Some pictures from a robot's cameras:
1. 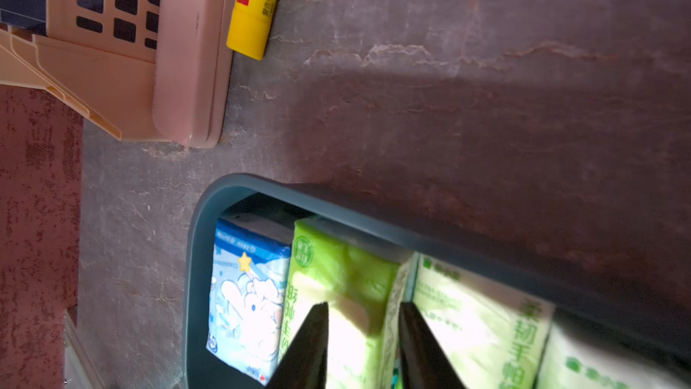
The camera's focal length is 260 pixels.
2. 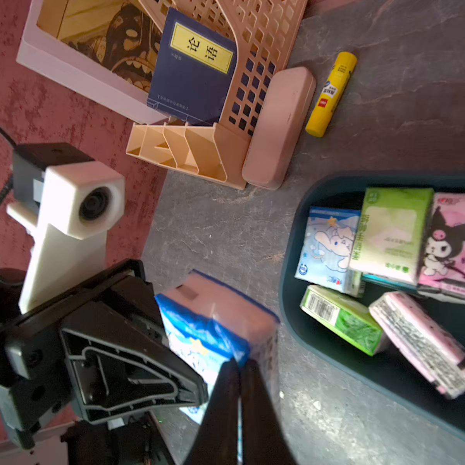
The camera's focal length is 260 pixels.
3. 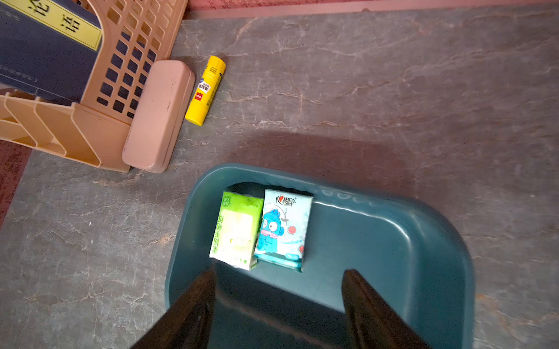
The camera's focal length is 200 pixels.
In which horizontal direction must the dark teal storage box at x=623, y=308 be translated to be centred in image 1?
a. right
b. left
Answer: b
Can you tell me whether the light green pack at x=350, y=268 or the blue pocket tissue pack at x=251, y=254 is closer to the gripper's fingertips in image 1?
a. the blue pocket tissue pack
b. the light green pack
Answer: b
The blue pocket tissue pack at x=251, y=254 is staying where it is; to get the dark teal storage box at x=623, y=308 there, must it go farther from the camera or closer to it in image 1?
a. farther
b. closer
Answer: a
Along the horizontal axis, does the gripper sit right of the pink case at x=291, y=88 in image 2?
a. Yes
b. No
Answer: b
